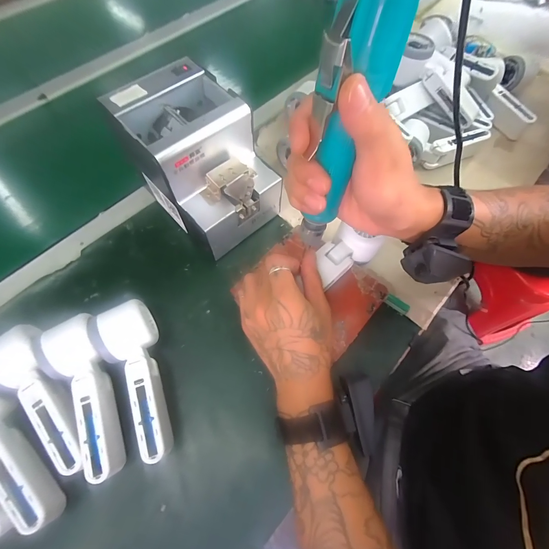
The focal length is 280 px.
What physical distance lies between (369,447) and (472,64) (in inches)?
22.68

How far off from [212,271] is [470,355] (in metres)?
0.455

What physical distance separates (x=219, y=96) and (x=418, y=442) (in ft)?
1.717

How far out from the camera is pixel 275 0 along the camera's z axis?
73.1 cm

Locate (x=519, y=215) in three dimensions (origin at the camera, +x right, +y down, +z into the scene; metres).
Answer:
(0.241, -0.058, 0.280)

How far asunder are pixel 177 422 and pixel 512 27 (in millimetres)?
1050

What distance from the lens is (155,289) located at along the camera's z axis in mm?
377

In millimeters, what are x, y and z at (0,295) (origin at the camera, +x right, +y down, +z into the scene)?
(-357, 27, 370)

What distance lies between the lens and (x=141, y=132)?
336mm

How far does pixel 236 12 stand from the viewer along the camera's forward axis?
784 mm

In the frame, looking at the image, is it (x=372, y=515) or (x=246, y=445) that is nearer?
(x=372, y=515)

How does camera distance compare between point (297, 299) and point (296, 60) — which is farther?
point (296, 60)

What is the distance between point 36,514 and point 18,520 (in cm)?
1.3

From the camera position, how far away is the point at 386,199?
0.214 metres

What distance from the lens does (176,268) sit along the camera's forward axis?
0.391m

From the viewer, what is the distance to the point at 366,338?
1.171ft

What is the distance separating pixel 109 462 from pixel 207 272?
22.7cm

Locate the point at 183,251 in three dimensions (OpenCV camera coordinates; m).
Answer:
(-0.128, -0.032, 0.398)

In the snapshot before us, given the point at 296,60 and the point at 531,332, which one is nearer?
the point at 296,60

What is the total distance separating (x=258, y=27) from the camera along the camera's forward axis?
0.812 meters

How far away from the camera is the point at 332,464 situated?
24.2cm

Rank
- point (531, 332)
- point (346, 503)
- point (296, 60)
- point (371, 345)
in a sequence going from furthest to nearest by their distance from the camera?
point (531, 332) > point (296, 60) > point (371, 345) > point (346, 503)

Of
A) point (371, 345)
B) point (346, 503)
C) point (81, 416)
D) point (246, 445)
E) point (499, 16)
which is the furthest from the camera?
point (499, 16)
